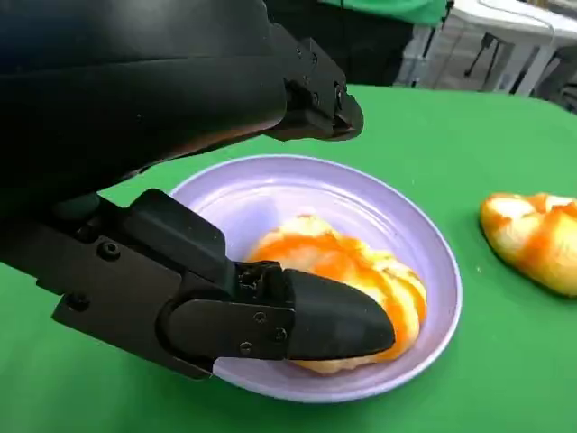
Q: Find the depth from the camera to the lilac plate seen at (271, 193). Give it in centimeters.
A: 28.4
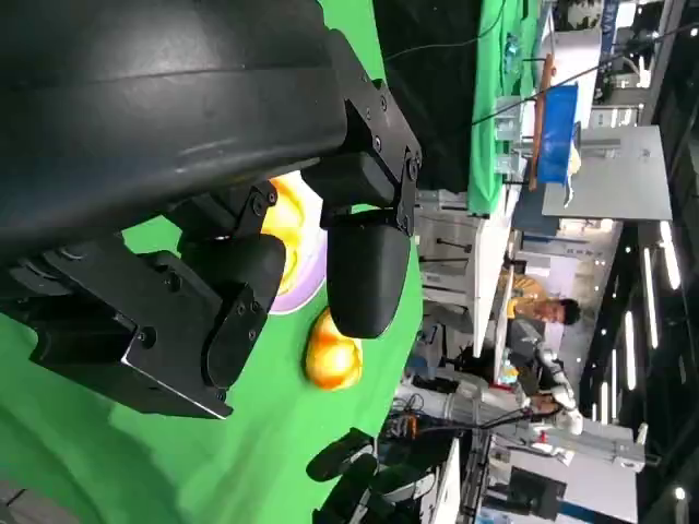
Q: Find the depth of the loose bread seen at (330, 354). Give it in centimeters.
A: 47.2
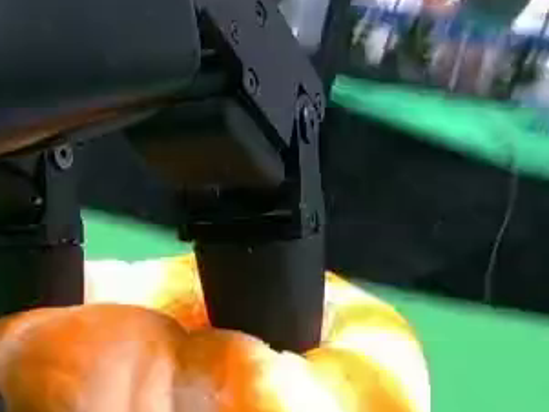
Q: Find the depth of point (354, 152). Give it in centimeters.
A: 82.2
